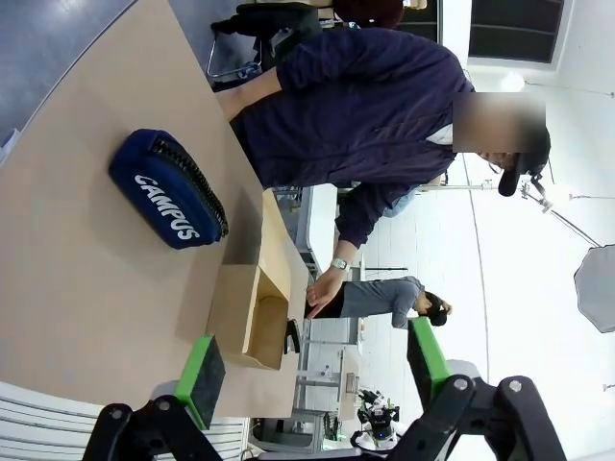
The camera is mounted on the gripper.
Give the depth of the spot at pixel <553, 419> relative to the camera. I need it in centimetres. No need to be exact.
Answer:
It's roughly 312 centimetres from the lens.
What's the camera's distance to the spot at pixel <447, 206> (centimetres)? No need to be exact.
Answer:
Approximately 494 centimetres.
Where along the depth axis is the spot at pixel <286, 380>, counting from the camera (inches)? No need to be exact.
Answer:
It's about 45 inches away.
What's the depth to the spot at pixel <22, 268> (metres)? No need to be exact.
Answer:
It's roughly 0.27 metres from the lens.
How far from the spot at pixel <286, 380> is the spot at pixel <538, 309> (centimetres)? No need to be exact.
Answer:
418 centimetres or so.
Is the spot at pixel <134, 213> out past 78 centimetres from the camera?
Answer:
Nope
